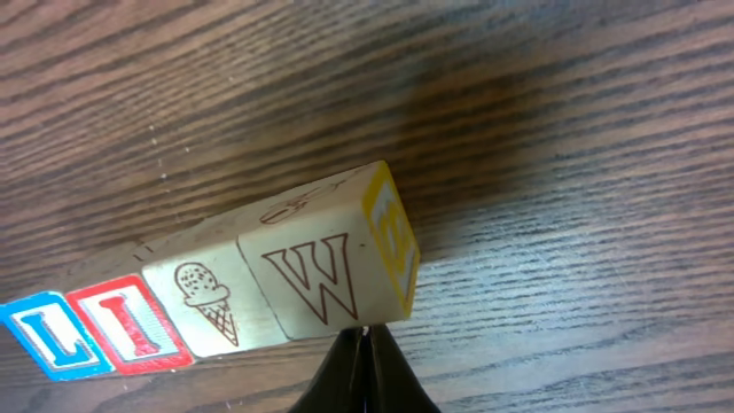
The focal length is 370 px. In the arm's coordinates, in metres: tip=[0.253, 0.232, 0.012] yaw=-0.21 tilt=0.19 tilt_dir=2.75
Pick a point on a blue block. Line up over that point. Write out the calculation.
Blue block: pixel (44, 325)
Spot straight below the gripper: (376, 292)
Gap right in the image ≈ -0.094 m
Gap up in the image ≈ -0.006 m
Image right, in the arm's axes = (cos(yaw), sin(yaw)) = (cos(-0.21), sin(-0.21)) = (0.978, -0.208)
Image up, in the arm's axes = (-sin(yaw), cos(yaw)) = (0.208, 0.978)
Move = gap right × image right + gap up × image up = -0.094 × (0.978, -0.208) + (-0.006) × (0.208, 0.978) = (-0.093, 0.014) m
Goal = tip + move = (0.253, 0.232) + (-0.093, 0.014) = (0.160, 0.246) m
Length of the move = √((-0.093)² + 0.014²) = 0.094 m
Lined up to begin with (within 0.02 m)? 0.094 ≥ 0.02, so no
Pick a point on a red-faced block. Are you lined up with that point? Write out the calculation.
Red-faced block: pixel (116, 308)
Spot straight below the gripper: (376, 292)
Gap right in the image ≈ -0.065 m
Gap up in the image ≈ 0.006 m (as if seen from straight overhead; perspective puts the point's pixel below the landing spot)
Image right, in the arm's axes = (cos(yaw), sin(yaw)) = (cos(-0.21), sin(-0.21)) = (0.978, -0.208)
Image up, in the arm's axes = (-sin(yaw), cos(yaw)) = (0.208, 0.978)
Move = gap right × image right + gap up × image up = -0.065 × (0.978, -0.208) + 0.006 × (0.208, 0.978) = (-0.062, 0.019) m
Goal = tip + move = (0.253, 0.232) + (-0.062, 0.019) = (0.191, 0.251) m
Length of the move = √((-0.062)² + 0.019²) = 0.065 m
Lined up (within 0.02 m)? 0.065 ≥ 0.02, so no
